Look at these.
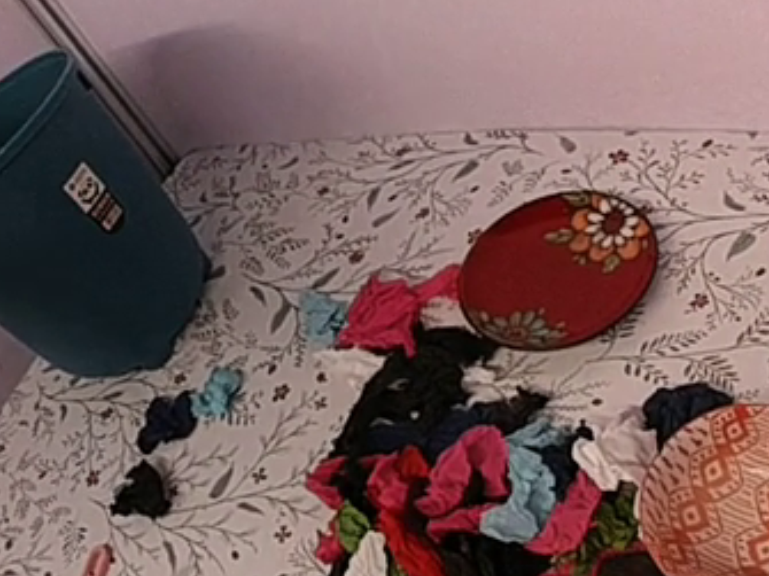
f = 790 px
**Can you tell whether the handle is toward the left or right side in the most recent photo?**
left

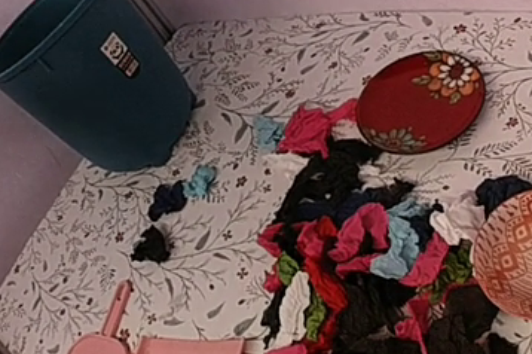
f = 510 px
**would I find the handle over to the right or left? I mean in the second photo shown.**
left

